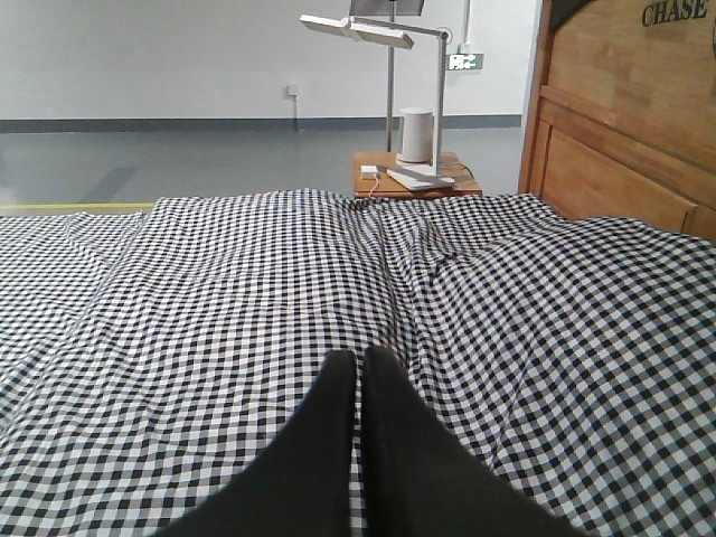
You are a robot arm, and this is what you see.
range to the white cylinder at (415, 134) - 196.5cm.
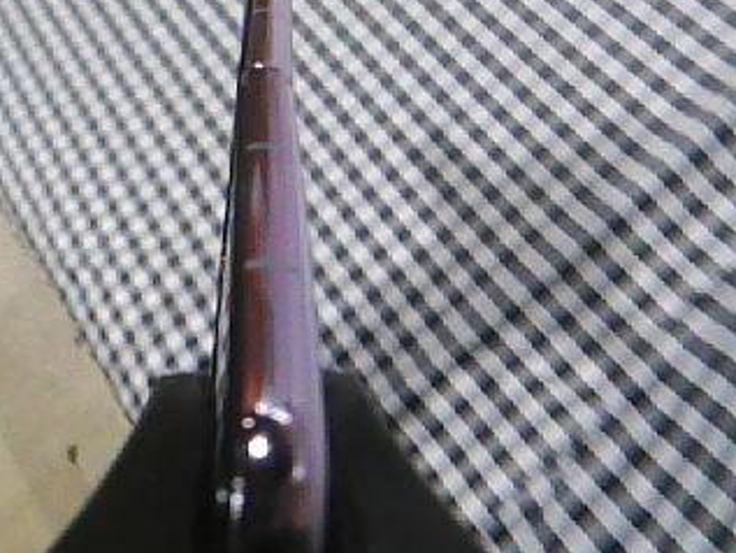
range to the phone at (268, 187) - 14.2cm.
